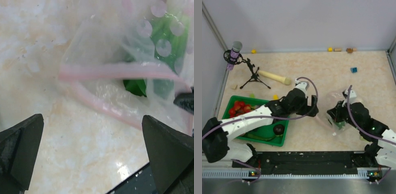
Prompt: So is the zip-top bag at <107, 36> left of the fingers, or right of them? Answer in JSON.
Response: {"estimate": "right"}

Prompt: Along the tool's pointing axis, how far past the tip is the zip-top bag at <107, 36> in mm? Answer in JSON.
Response: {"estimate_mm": 174}

